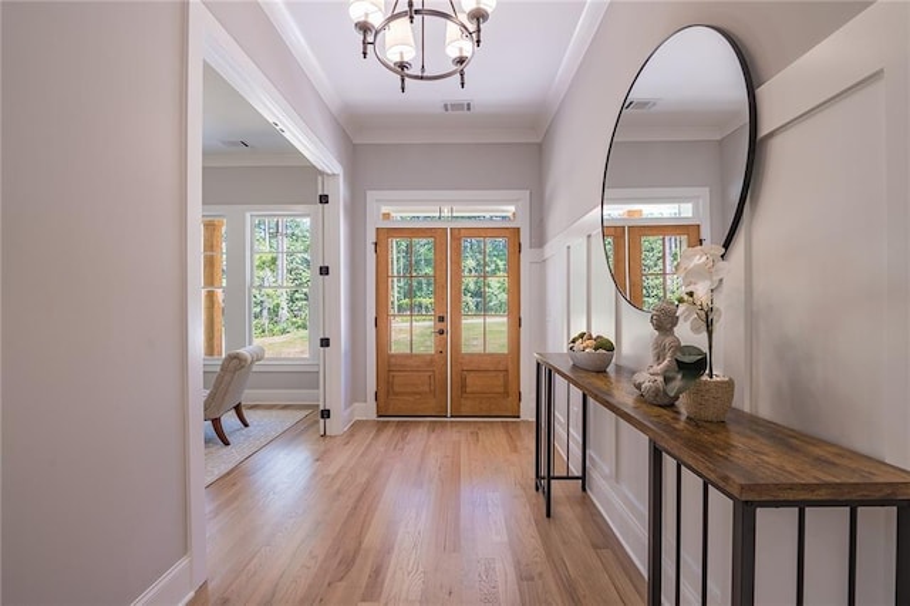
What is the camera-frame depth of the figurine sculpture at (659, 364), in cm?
139.6
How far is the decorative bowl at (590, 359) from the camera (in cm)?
207.2
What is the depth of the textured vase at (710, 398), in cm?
114.6
